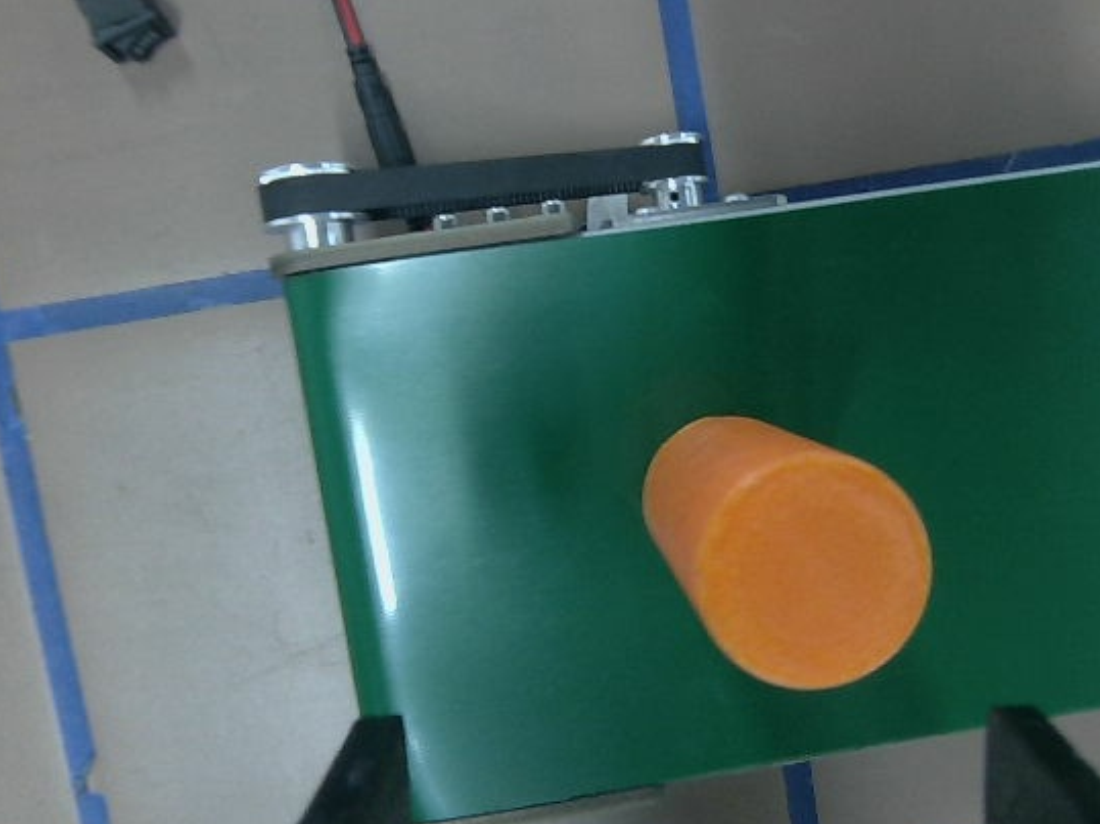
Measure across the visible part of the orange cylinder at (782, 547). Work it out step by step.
Actual size ~ 4.2 cm
Edge pixels: (689, 602), (893, 482)
Size in pixels = sqrt((893 - 689)**2 + (602 - 482)**2) = 237 px
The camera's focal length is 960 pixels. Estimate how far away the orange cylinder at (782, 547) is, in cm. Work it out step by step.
Depth = focal length * actual size / size in pixels = 960 * 4.2 / 237 = 17.0 cm
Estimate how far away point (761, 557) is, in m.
0.165
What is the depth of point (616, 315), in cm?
22.4
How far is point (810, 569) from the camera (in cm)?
16.6
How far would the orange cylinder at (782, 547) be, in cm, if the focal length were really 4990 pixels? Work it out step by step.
Depth = focal length * actual size / size in pixels = 4990 * 4.2 / 237 = 88.4 cm
